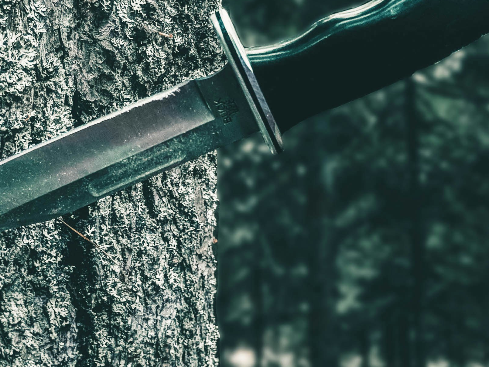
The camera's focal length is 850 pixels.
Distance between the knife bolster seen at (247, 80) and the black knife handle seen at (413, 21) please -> 2.7 inches
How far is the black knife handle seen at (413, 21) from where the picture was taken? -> The depth is 11.8 inches.
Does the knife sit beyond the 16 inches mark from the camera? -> no
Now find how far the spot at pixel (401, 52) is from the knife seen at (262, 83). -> Approximately 2.0 inches.
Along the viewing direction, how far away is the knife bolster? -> It's about 11.1 inches away.
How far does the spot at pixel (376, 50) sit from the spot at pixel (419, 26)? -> Roughly 0.7 inches.
